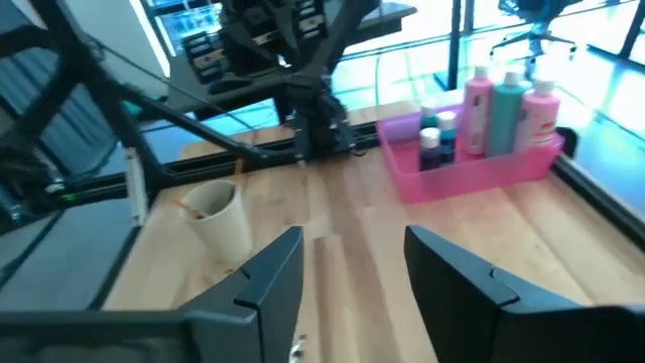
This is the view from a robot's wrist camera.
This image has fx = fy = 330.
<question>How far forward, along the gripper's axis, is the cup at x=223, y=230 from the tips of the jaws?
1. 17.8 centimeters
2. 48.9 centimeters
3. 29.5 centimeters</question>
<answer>3.</answer>
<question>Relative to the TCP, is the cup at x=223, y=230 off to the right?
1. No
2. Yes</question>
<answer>1.</answer>
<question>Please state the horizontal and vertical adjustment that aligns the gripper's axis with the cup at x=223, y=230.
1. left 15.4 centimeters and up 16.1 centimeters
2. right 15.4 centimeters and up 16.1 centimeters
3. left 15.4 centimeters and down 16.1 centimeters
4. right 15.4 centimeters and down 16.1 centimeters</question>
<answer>3.</answer>
